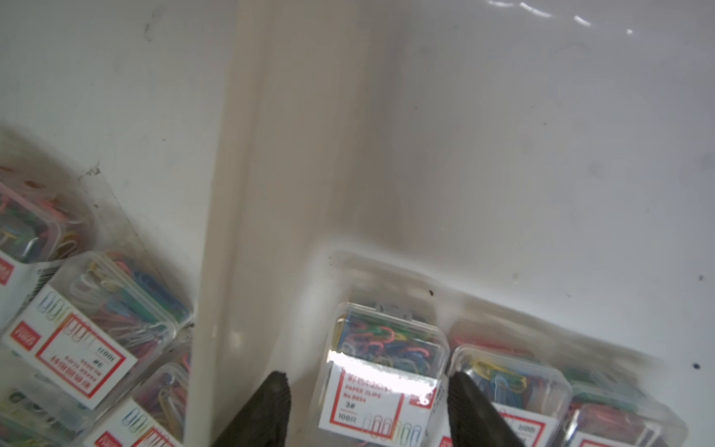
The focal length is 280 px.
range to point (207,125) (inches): 5.1
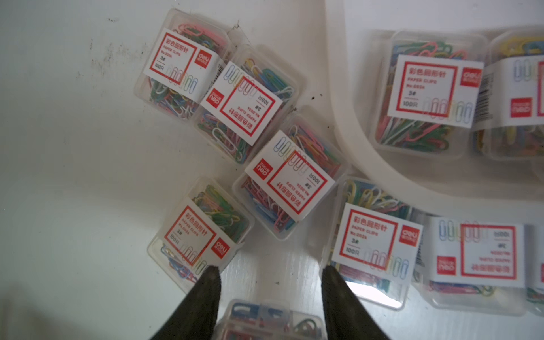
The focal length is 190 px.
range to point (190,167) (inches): 6.2
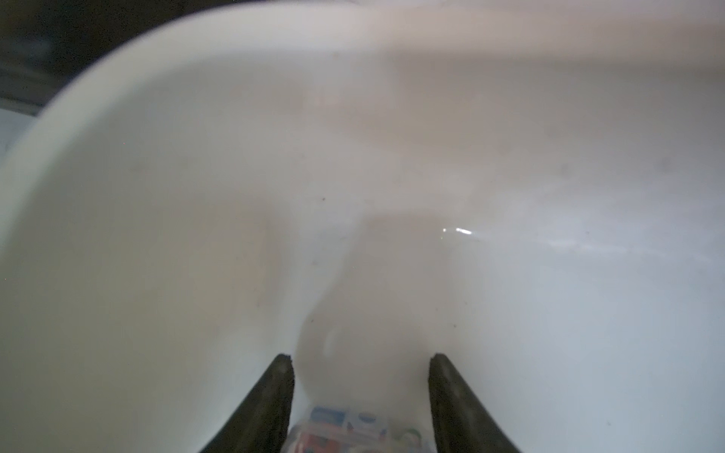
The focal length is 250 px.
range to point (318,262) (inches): 4.3
